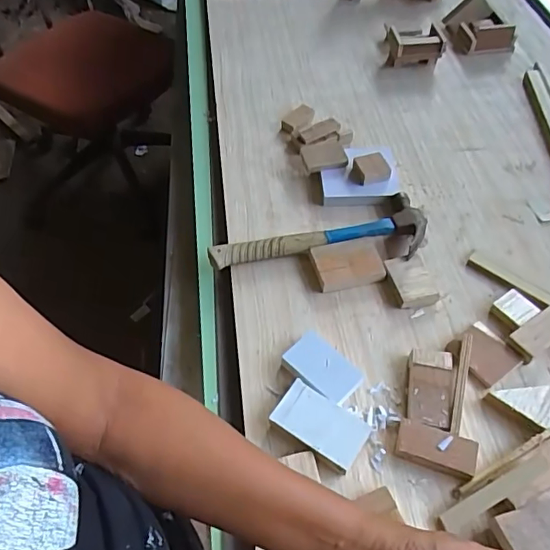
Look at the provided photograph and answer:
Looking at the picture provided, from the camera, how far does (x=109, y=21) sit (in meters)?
1.68

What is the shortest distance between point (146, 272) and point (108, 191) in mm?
321

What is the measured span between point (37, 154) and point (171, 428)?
1702 mm

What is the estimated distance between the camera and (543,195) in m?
0.72

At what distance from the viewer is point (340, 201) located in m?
0.71

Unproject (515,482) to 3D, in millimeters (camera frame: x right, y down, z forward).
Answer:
(225, 194, 471)

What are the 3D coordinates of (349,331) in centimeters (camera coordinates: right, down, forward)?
(8.8, 6.6, 59.2)

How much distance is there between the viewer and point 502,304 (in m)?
0.60

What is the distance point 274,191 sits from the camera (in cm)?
74.0

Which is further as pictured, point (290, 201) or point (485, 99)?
point (485, 99)

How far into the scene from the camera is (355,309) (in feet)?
2.01

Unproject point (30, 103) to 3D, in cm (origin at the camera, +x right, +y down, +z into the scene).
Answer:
(-64.5, -45.3, 133.2)

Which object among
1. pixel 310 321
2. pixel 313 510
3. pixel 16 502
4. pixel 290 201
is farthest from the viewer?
pixel 290 201

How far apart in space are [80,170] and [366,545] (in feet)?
5.21

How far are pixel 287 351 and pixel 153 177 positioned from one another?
4.818 ft

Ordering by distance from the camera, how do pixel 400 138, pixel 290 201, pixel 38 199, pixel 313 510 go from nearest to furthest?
pixel 313 510
pixel 290 201
pixel 400 138
pixel 38 199

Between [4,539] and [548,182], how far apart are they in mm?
782

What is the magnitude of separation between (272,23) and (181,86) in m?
0.65

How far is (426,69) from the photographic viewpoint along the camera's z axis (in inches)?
36.01

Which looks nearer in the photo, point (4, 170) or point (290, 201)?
point (290, 201)

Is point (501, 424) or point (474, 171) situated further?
point (474, 171)

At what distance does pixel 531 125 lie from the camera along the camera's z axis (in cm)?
80.5

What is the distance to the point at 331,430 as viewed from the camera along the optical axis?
1.638 feet
